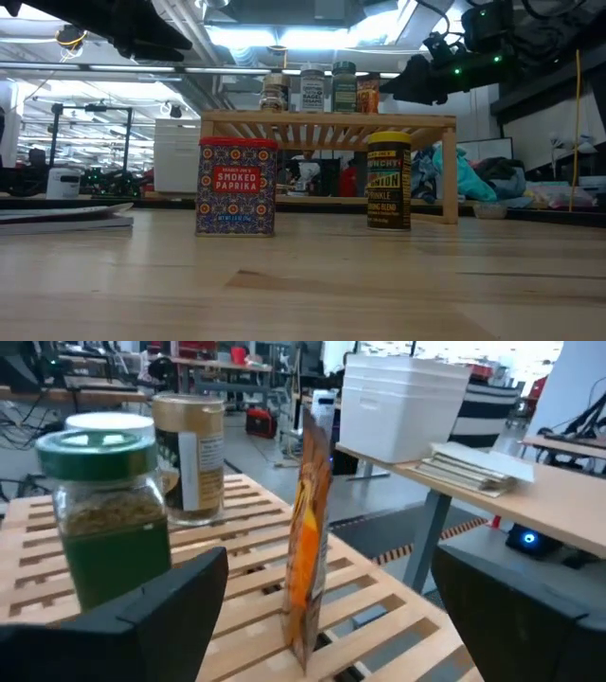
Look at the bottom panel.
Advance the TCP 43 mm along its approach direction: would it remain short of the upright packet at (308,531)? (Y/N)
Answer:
N
